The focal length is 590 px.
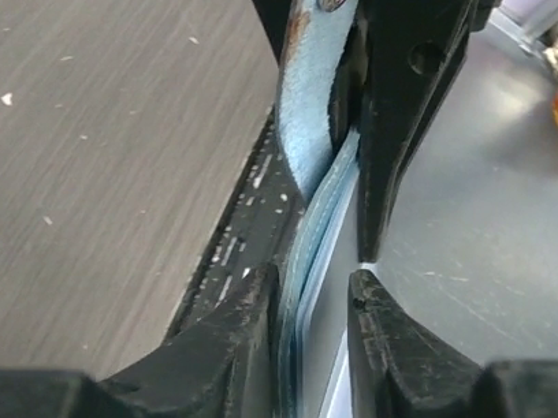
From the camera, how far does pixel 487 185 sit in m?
0.68

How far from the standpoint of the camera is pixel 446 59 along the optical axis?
132 mm

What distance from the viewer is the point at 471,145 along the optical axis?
0.70m

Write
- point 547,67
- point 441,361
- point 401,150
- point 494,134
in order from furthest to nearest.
point 547,67 → point 494,134 → point 401,150 → point 441,361

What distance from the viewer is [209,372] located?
83 millimetres

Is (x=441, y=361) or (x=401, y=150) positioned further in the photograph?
(x=401, y=150)

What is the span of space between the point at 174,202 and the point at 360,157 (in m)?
0.36

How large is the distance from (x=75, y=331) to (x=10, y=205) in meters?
0.10

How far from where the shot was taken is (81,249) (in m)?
0.45

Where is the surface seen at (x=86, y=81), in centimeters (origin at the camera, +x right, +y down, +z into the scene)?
(-16.2, -10.8, 51.1)

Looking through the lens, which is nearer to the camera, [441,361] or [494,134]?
[441,361]

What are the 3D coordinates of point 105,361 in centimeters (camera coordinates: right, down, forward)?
(-12.1, 10.8, 42.6)

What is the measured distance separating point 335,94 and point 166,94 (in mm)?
417

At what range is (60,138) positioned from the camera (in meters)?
0.48

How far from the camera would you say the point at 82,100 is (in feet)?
1.65

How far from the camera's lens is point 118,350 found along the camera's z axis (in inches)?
17.04

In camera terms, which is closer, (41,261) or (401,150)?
(401,150)

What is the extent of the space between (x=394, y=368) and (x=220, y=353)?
26 mm

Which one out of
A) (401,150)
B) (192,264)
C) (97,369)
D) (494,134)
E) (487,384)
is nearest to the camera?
(487,384)

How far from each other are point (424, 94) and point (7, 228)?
0.38m

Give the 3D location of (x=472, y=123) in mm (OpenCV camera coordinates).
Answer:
(240, -106, 716)

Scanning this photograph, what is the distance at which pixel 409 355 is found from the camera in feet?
0.29

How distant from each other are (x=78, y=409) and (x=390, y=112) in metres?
0.12
